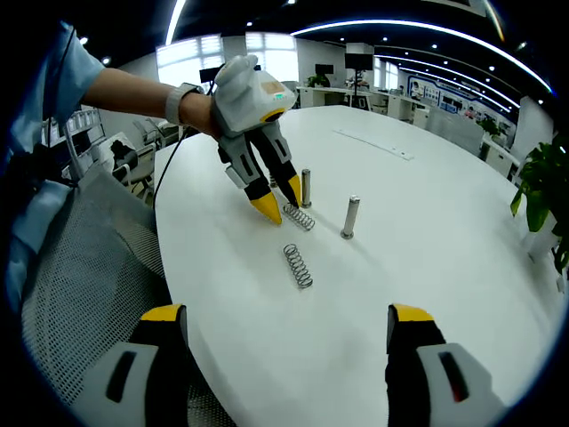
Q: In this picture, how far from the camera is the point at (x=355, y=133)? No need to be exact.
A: Maybe 23in.
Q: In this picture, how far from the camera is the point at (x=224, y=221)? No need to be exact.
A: Maybe 11in.
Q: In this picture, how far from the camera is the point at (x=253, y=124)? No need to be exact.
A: Maybe 7in.
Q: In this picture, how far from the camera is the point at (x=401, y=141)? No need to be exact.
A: Maybe 21in.
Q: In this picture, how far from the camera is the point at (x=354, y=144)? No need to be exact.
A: Maybe 19in.
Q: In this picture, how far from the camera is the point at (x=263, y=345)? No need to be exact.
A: Maybe 6in.
